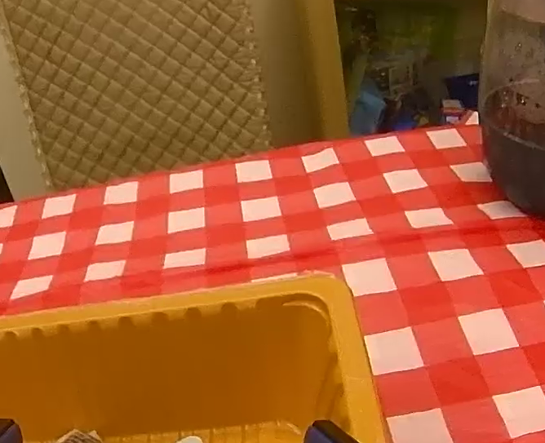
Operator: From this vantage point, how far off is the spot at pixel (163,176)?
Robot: 49.9 cm
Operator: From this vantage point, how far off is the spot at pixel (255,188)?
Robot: 46.8 cm
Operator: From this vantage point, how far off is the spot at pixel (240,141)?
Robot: 108.5 cm
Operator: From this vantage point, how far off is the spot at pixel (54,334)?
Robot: 26.2 cm
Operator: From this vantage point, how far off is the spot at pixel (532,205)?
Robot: 38.3 cm
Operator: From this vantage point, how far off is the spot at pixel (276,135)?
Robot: 129.6 cm
